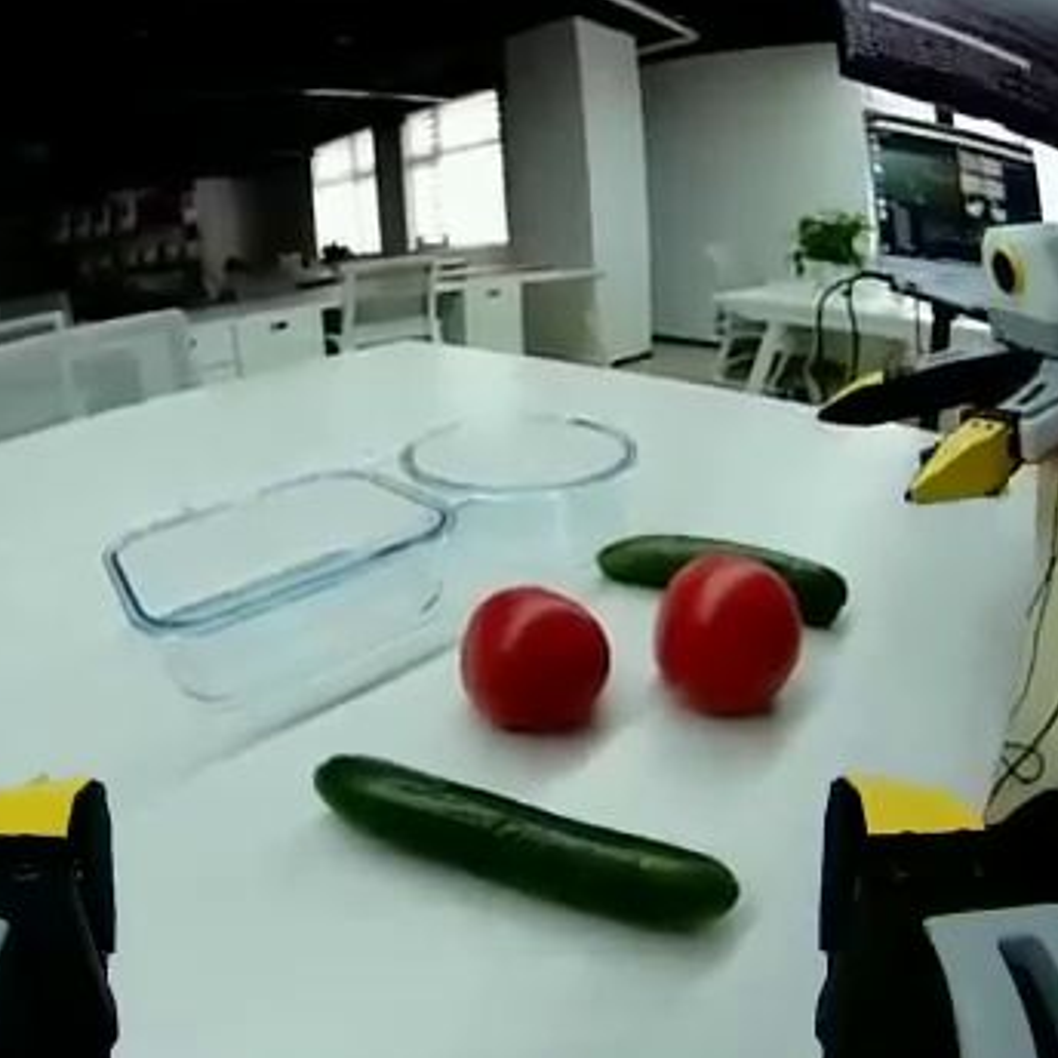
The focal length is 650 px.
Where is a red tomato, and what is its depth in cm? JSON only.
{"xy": [536, 644], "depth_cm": 26.8}
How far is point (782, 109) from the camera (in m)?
3.69
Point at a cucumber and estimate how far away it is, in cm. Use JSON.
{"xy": [638, 881], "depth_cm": 17.3}
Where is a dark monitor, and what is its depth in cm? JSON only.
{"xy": [918, 4], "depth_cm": 51.8}
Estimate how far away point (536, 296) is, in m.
4.13
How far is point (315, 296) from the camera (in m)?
3.00
